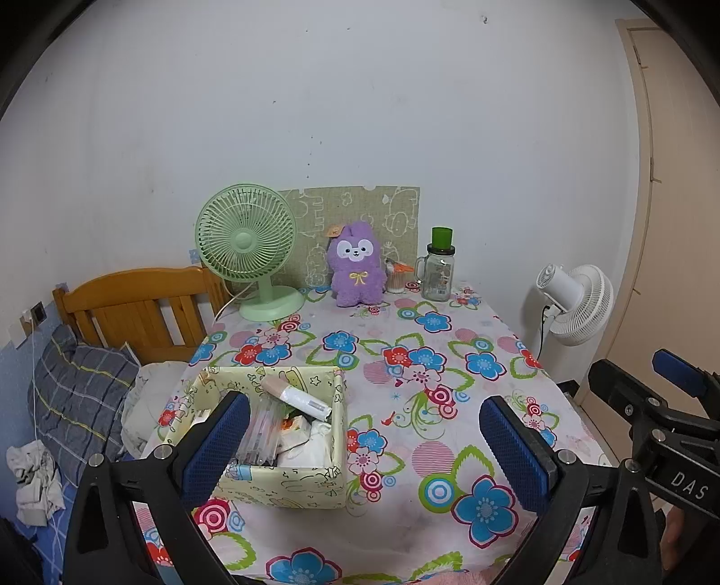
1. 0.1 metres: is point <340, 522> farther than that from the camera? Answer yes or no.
yes
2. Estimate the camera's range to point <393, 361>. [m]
0.505 metres
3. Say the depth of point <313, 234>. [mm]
742 millimetres
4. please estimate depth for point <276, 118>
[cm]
56.7 centimetres
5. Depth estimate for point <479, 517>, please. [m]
0.236 metres
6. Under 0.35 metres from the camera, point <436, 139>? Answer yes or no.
no
